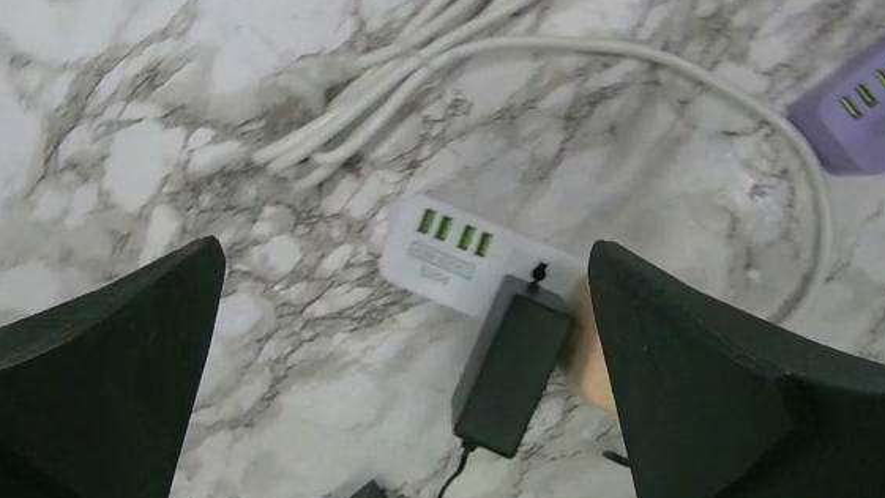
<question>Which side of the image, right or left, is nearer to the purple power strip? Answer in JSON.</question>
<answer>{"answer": "right"}</answer>
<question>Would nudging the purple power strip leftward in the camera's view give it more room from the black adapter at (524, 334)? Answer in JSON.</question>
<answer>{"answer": "no"}</answer>
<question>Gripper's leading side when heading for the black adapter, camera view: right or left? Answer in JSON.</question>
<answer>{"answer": "right"}</answer>
